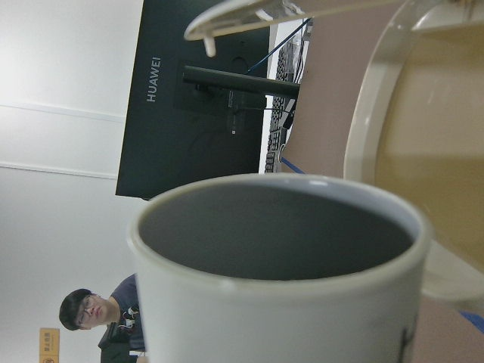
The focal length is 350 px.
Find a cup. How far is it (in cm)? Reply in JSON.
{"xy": [269, 268], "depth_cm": 14.1}
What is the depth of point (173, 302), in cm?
7.9
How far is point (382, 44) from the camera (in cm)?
18.8
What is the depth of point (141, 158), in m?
0.770
